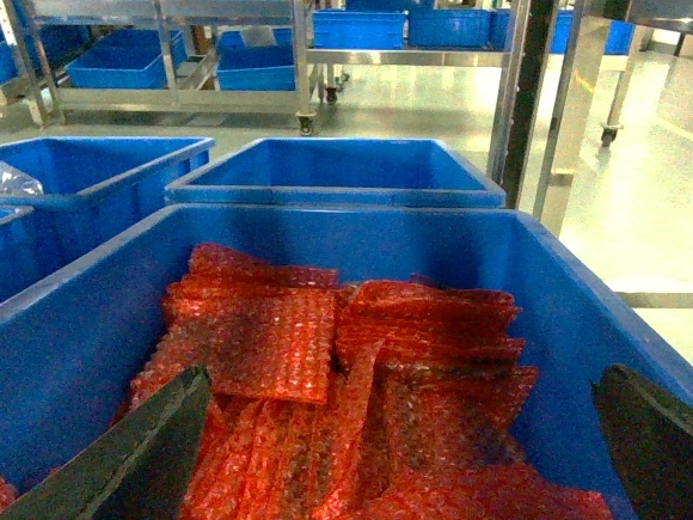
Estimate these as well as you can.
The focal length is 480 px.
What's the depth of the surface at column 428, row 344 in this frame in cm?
Estimated at 36.6 cm.
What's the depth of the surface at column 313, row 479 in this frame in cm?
Estimated at 25.6 cm.
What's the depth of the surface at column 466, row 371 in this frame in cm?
Estimated at 36.5 cm.
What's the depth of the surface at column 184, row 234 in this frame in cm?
Estimated at 46.8 cm.
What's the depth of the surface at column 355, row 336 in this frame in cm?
Estimated at 37.3 cm.
